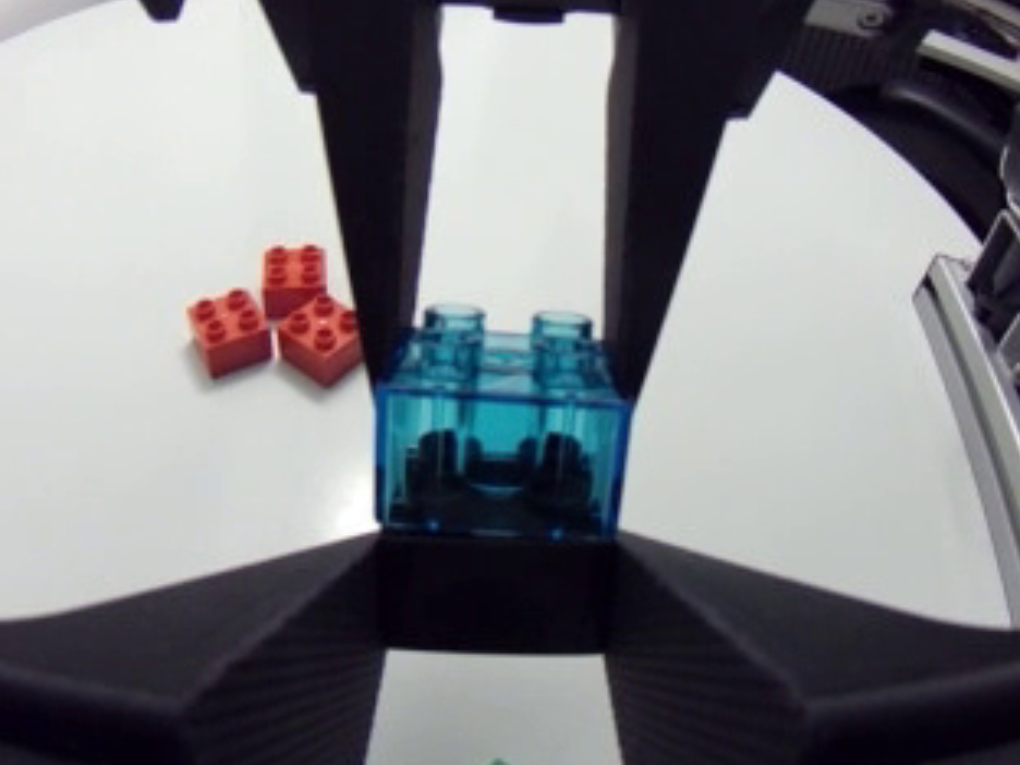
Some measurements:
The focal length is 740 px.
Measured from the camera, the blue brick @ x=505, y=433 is 10 centimetres away.
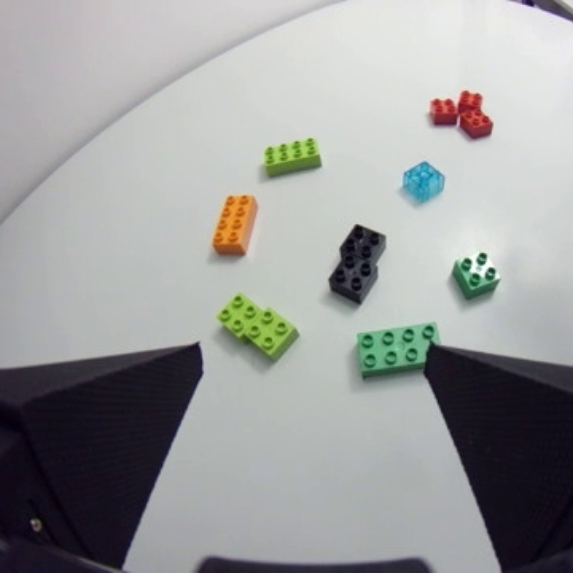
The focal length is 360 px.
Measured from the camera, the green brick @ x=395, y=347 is 26 centimetres away.
